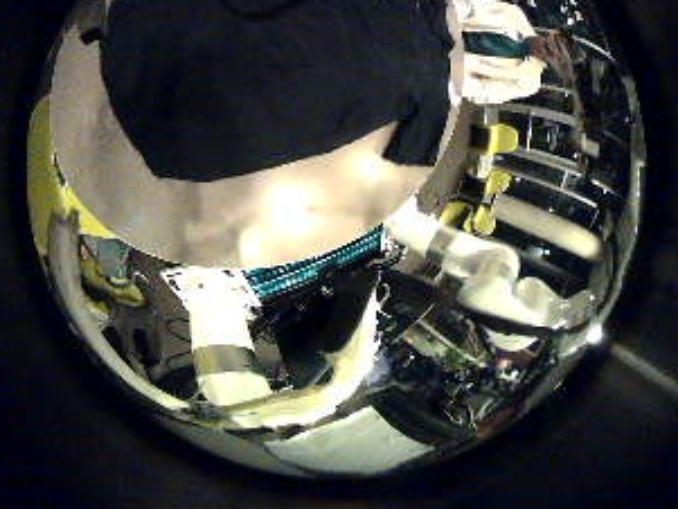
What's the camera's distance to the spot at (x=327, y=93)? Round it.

11 cm

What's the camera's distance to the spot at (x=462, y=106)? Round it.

136 cm

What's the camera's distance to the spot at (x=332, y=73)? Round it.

10 cm

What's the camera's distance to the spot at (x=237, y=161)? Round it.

12 cm

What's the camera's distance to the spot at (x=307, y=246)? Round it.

25 cm

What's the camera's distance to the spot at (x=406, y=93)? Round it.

16 cm

